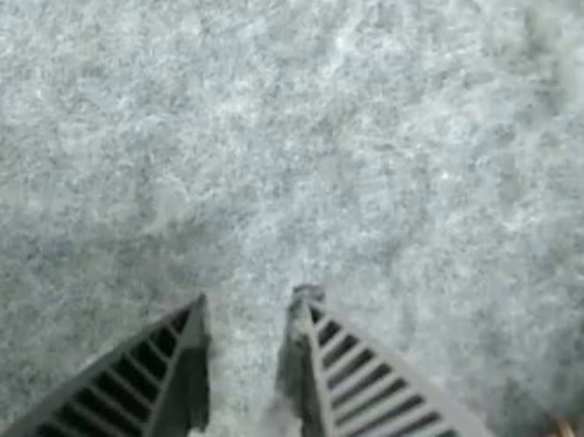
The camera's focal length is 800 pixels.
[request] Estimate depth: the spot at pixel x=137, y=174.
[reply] 0.159m
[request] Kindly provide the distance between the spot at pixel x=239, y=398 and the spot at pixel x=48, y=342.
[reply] 0.039m
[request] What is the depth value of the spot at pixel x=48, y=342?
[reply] 0.152m
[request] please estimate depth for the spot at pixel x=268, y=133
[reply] 0.161m
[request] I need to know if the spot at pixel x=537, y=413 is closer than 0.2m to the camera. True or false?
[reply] true
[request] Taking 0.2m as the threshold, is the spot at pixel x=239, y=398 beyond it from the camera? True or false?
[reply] false
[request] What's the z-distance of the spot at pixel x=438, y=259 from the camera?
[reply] 0.156m
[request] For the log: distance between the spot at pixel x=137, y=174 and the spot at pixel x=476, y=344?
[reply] 0.074m
